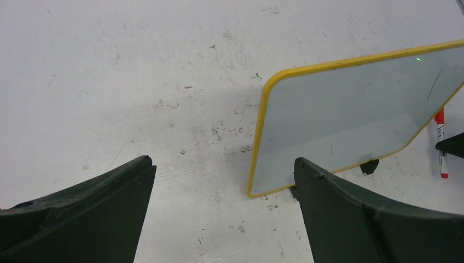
**Say whether the arm needs to shift left or right to align with the thin dark stroke seen at (442, 68).**
Right

**Ignoring left-right and up-down, how far ahead of the fingers along the gripper's pointing direction is the whiteboard seen at (347, 109)? (in mm)**
105 millimetres

**How far in front of the end effector tip, along its axis, is the thin dark stroke seen at (442, 68)? (in mm)**
146 millimetres

**How much left-right adjustment before the fingers are lined up with the whiteboard seen at (347, 109)? (in mm)**
Right by 132 millimetres

